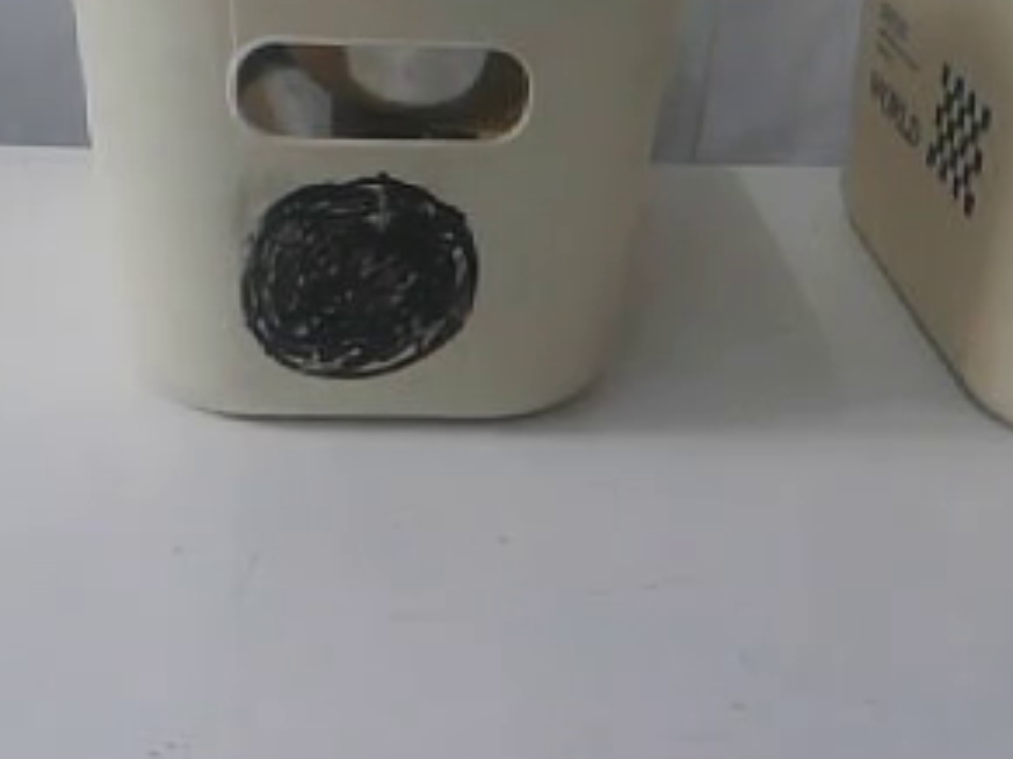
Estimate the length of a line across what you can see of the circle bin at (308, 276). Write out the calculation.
Physical size ≈ 15.6 cm
Edge pixels: (88, 113), (659, 113)
Size in pixels = 659 − 88 = 571 px
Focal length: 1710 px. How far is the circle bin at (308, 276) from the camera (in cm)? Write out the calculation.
Depth = focal length × physical size / size in pixels = 1710 × 15.6 / 571 = 46.7 cm
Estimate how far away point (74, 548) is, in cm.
45.8
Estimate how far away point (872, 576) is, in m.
0.46
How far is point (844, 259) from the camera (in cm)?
62.8
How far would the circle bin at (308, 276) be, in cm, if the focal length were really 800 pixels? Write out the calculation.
Depth = focal length × physical size / size in pixels = 800 × 15.6 / 571 = 21.9 cm
